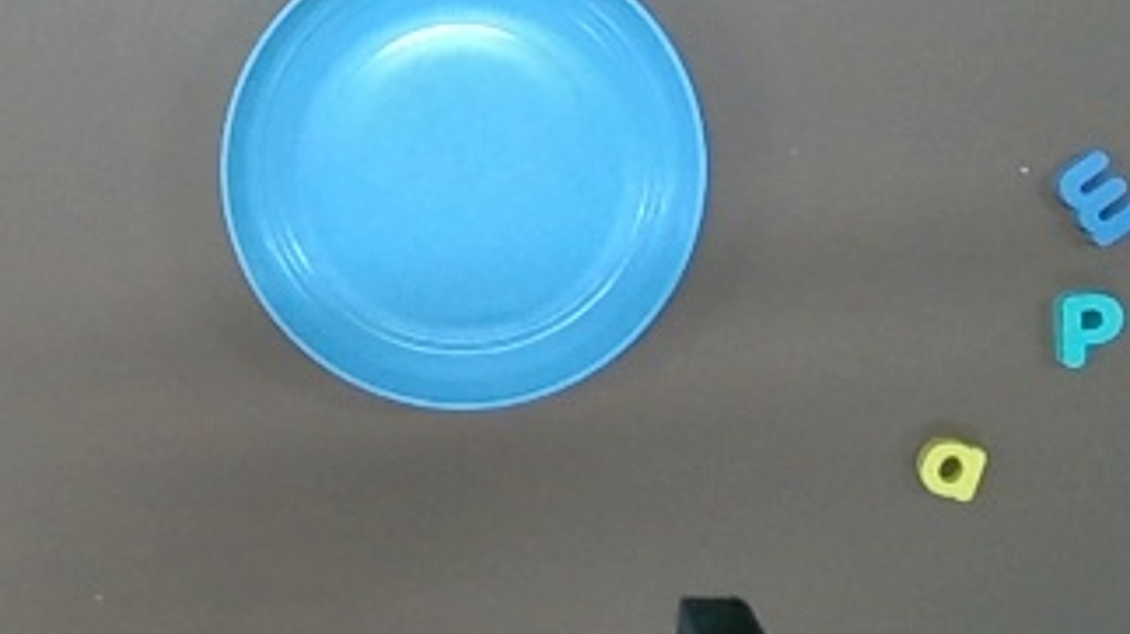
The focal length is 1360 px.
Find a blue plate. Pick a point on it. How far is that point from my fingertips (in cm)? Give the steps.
Where the fingertips would meet: at (282, 630), depth ≈ 16.4 cm
Blue plate: at (463, 127), depth ≈ 57.0 cm
Ahead = object depth - fingertip depth = 57.0 - 16.4 = 40.6 cm
Right of the fingertips ≈ 5.0 cm
Down from the fingertips ≈ -5.8 cm
Total distance = √(ahead² + right² + down²) = √(40.6² + 5.0² + (-5.8)²) = 41.3 cm
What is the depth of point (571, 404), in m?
0.587
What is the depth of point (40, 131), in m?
0.586
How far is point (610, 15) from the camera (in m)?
0.552
